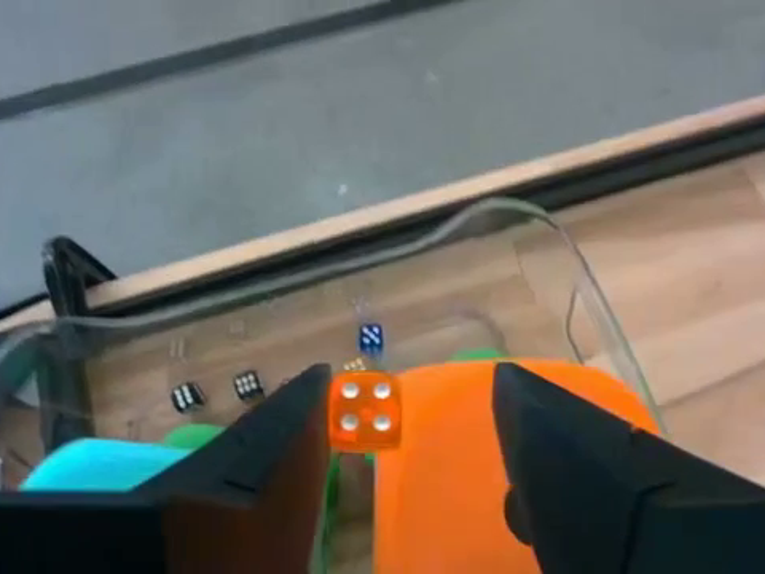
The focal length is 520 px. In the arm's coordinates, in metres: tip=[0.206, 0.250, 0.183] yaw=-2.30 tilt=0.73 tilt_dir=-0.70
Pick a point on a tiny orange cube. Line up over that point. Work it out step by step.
Tiny orange cube: pixel (365, 408)
Spot straight below the gripper: (411, 408)
Offset right in the image ~ -0.010 m
Offset up in the image ~ -0.007 m
Image right, in the arm's axes = (cos(yaw), sin(yaw)) = (cos(-2.30), sin(-2.30)) = (-0.666, -0.746)
Image up, in the arm's axes = (-sin(yaw), cos(yaw)) = (0.746, -0.666)
Move = offset right * image right + offset up * image up = -0.010 * (-0.666, -0.746) + (-0.007) * (0.746, -0.666) = (0.001, 0.012) m
Target = tip + move = (0.206, 0.250) + (0.001, 0.012) = (0.207, 0.262) m
Length of the move = sqrt(0.001**2 + 0.012**2) = 0.012 m
Lined up to begin with (within 0.02 m)? 0.012 < 0.02, so yes
